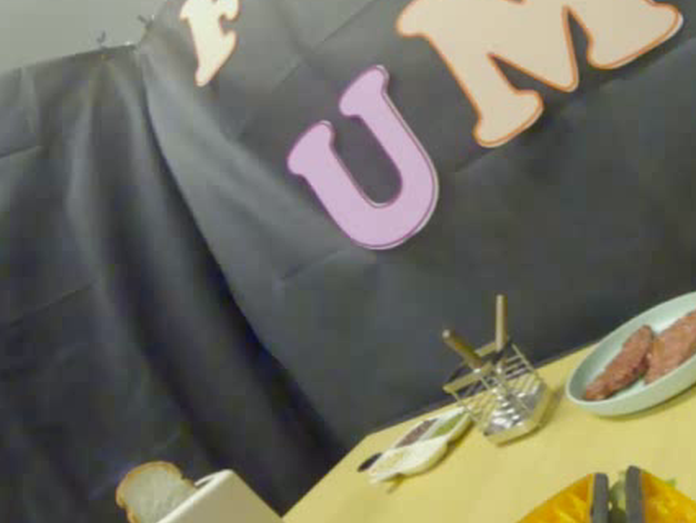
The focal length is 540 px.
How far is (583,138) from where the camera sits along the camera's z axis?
71.8 cm

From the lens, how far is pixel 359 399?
3.756ft

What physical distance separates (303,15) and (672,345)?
99.0cm

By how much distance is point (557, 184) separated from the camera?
2.508 ft

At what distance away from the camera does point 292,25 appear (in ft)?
3.457

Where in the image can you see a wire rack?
(498, 394)

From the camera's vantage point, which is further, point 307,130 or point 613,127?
point 307,130

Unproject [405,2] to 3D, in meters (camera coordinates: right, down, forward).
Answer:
(0.049, -0.515, 0.863)

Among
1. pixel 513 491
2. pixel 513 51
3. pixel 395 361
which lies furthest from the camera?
pixel 395 361

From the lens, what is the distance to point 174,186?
4.323 feet

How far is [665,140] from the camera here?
63.7 centimetres

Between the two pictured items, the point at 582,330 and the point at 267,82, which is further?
the point at 267,82

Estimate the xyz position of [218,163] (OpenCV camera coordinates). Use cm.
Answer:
(-33.6, -25.7, 127.7)

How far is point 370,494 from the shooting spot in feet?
2.375

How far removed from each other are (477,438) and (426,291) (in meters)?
0.377

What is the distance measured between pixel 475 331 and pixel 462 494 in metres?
0.454

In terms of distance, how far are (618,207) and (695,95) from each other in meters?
0.223

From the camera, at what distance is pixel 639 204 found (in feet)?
2.255
